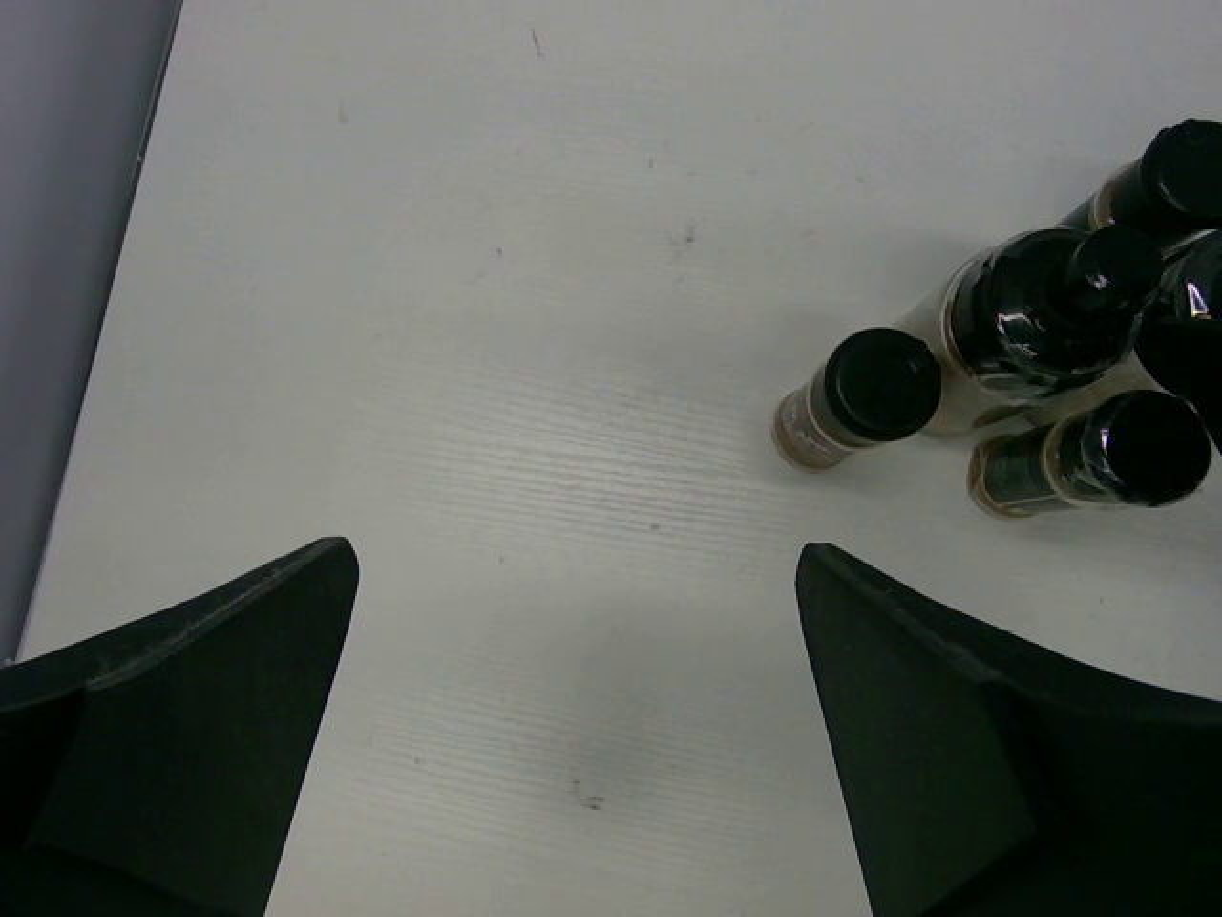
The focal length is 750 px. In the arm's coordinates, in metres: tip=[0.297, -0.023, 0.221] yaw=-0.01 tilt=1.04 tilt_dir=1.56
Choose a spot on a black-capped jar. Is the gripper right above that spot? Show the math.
Black-capped jar: at (875, 390)
Where the gripper would land: (591, 575)
Gap right in the image ~ 0.099 m
Gap up in the image ~ 0.061 m
Image right, in the arm's axes = (cos(yaw), sin(yaw)) = (cos(-0.01), sin(-0.01)) = (1.000, -0.010)
Image up, in the arm's axes = (-sin(yaw), cos(yaw)) = (0.010, 1.000)
Move = gap right * image right + gap up * image up = 0.099 * (1.000, -0.010) + 0.061 * (0.010, 1.000) = (0.100, 0.060) m
Target = tip + move = (0.297, -0.023) + (0.100, 0.060) = (0.397, 0.037) m
Length of the move = sqrt(0.100**2 + 0.060**2) = 0.117 m
Lined up (within 0.02 m)? 0.117 >= 0.02, so no
